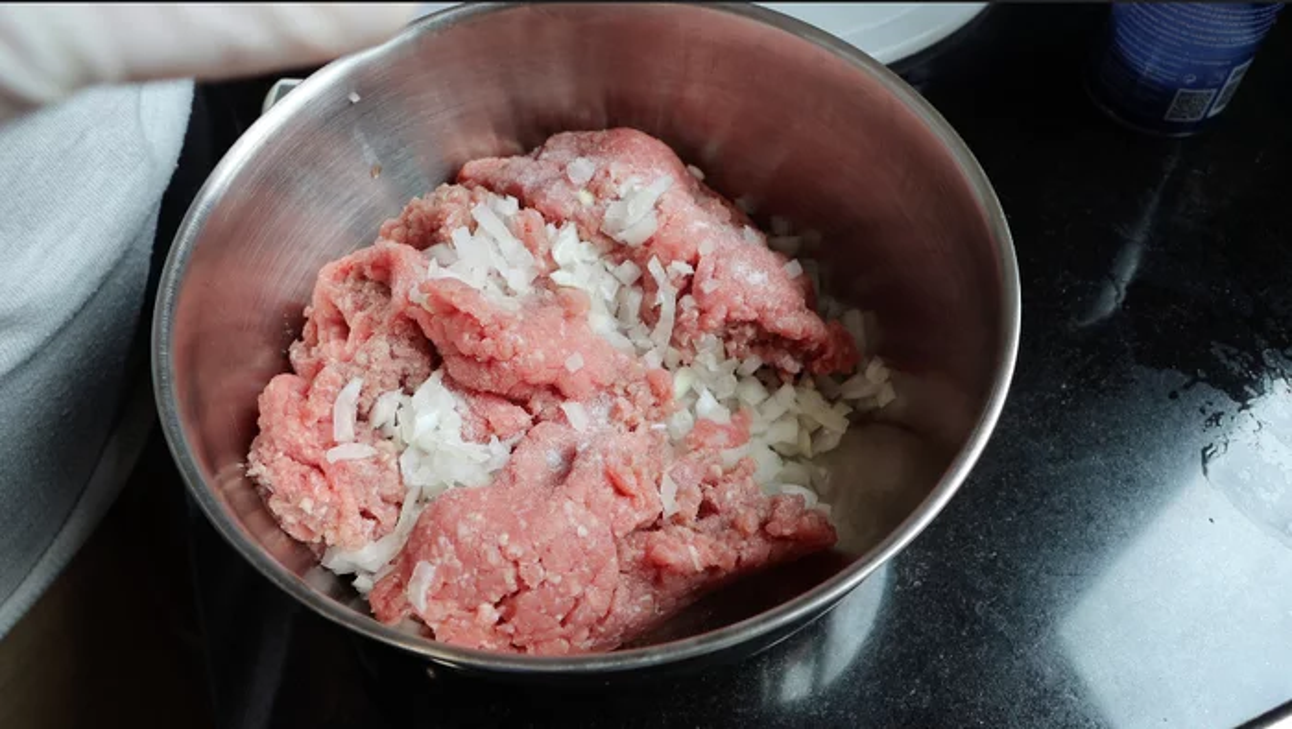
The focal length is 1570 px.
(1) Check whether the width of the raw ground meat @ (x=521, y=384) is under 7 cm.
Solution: No.
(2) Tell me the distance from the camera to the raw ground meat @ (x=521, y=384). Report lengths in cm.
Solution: 42.6 cm.
